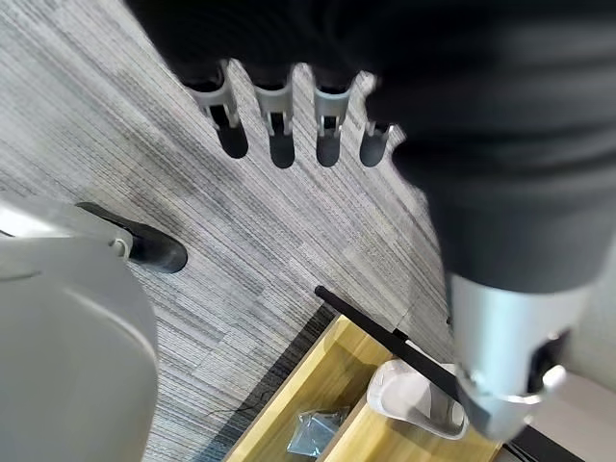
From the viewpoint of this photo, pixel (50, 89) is 46.4 centimeters away.
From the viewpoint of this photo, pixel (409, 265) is 88.0 centimeters away.
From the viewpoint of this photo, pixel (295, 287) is 71.4 centimeters away.
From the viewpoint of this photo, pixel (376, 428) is 47.4 centimeters away.
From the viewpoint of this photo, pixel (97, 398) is 17.7 centimeters away.
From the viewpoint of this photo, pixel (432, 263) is 92.5 centimeters away.
